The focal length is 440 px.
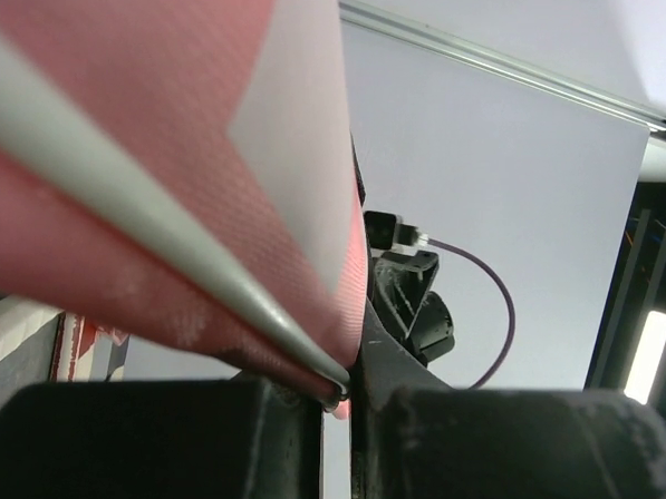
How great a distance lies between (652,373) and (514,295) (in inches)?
80.92

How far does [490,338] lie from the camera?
0.853 metres

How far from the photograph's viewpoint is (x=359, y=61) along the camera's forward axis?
0.730 meters

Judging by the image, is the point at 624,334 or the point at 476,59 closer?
the point at 476,59

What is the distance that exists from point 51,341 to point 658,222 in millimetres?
3024

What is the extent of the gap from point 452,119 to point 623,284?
2342 mm

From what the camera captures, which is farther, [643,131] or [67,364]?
[643,131]

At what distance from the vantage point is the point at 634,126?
86.1 cm

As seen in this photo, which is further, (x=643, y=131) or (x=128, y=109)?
(x=643, y=131)

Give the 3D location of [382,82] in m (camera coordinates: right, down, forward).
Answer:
(0.084, -0.286, 0.744)

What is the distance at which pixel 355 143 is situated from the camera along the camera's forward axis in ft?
2.463

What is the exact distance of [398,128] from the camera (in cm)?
76.3

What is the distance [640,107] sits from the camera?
85.5 cm

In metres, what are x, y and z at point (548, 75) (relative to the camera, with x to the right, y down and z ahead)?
(0.402, -0.327, 0.798)

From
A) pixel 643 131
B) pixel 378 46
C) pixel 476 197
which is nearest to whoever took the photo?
pixel 378 46

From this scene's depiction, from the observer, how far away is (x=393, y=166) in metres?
0.771

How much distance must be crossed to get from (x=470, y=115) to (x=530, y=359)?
1.672 ft

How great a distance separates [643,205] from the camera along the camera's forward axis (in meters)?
2.499

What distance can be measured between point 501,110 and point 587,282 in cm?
40.5

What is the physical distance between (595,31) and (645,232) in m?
2.293

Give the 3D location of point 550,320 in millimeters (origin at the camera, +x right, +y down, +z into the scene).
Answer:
(450, 146, 888)

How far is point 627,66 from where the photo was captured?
77.7cm

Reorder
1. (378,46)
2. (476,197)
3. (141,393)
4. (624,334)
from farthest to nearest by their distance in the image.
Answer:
(624,334) > (476,197) > (378,46) > (141,393)
